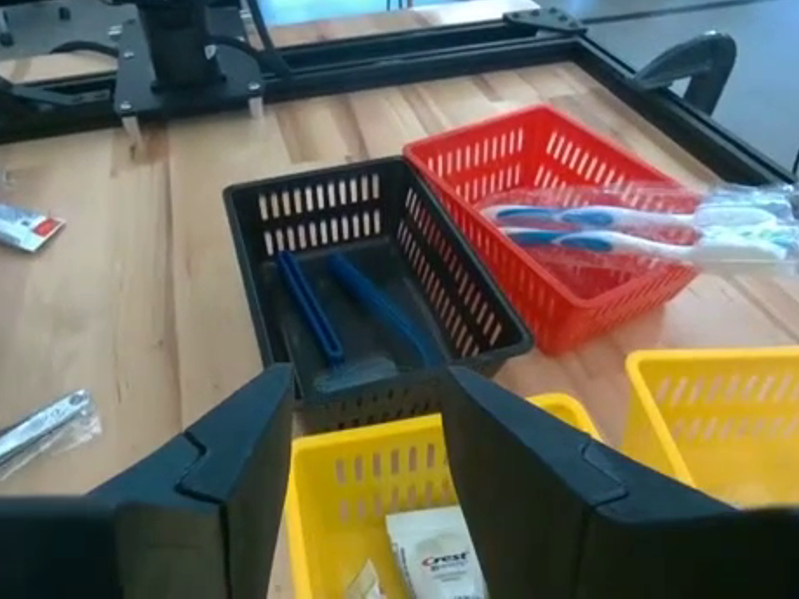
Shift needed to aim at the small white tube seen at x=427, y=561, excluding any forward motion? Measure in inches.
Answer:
To point right at the small white tube seen at x=427, y=561, I need to shift 1.1 inches right and 4.4 inches down.
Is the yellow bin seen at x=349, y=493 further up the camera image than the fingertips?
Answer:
No.
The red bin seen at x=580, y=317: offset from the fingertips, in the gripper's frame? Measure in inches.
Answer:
In the end effector's own frame, reaching the red bin seen at x=580, y=317 takes a move of 4.1 inches right, 1.8 inches down and 5.5 inches forward.
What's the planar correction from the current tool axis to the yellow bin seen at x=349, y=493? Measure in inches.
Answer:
In its own frame, the gripper should go toward the yellow bin seen at x=349, y=493 by 0.1 inches left and 3.8 inches down.
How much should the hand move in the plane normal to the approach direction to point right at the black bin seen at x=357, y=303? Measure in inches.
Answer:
In gripper coordinates, pointing the fingers straight at the black bin seen at x=357, y=303 calls for a shift of 0.3 inches right and 2.6 inches down.
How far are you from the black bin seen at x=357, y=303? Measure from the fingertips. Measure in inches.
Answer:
Straight-line range from the fingertips to the black bin seen at x=357, y=303: 8.3 inches.
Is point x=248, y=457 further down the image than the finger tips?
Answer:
Yes.
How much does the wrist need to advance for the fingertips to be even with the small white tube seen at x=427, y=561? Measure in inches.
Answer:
The remaining forward travel before the fingers are even with the small white tube seen at x=427, y=561 is 2.5 inches.
